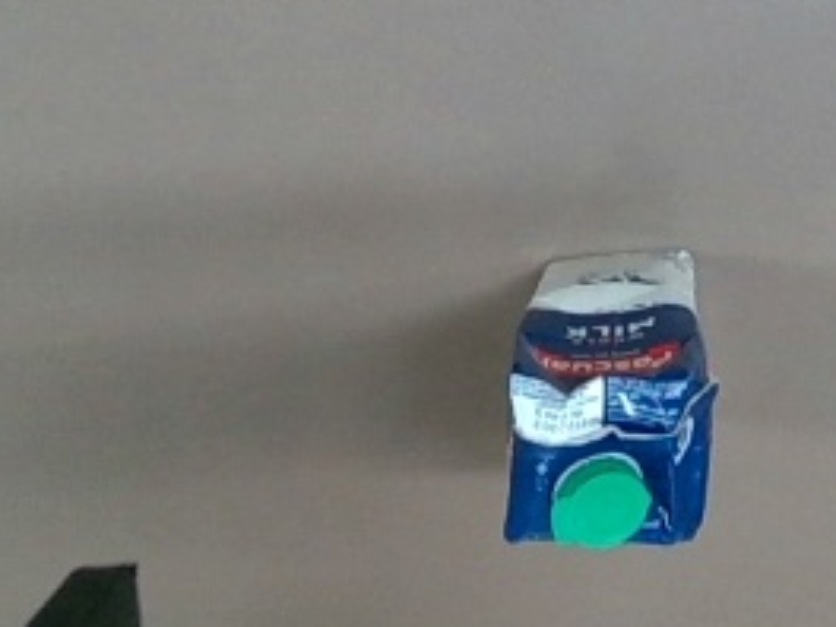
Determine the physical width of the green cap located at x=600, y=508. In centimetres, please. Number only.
3.3
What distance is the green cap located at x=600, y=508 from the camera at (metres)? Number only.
0.417
